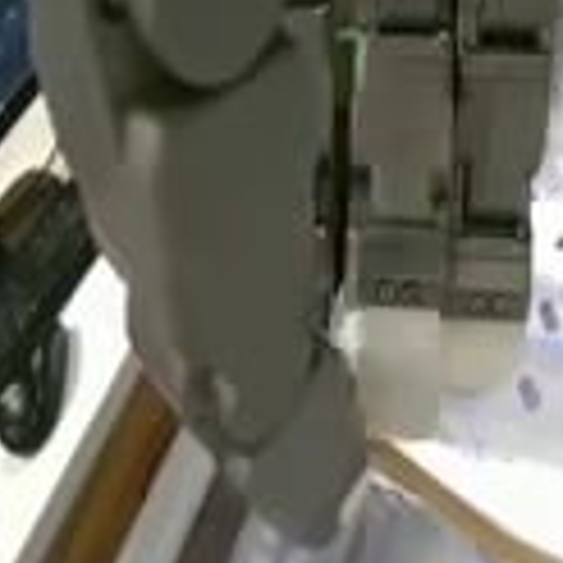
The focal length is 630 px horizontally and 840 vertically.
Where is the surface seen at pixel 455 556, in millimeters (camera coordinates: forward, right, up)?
(221, 61, -73)

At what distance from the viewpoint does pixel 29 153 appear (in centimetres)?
101.3

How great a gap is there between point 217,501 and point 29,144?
0.90 metres

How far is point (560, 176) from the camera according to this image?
271mm

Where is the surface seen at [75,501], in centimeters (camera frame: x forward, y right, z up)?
(52.8, -15.7, -12.7)

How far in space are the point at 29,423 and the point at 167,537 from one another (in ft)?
1.24

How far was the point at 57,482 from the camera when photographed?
1.698 feet

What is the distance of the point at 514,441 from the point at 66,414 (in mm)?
434

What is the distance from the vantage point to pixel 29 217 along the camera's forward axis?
0.83 m

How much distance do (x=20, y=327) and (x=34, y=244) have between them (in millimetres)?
118

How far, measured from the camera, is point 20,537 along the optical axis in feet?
1.67

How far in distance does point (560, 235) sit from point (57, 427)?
0.44 meters

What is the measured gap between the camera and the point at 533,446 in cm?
20.9

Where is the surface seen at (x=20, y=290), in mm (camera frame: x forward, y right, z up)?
(725, -278, -5)

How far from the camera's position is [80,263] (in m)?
0.68

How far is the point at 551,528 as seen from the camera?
0.20 m

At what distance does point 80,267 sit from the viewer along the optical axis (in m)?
0.68
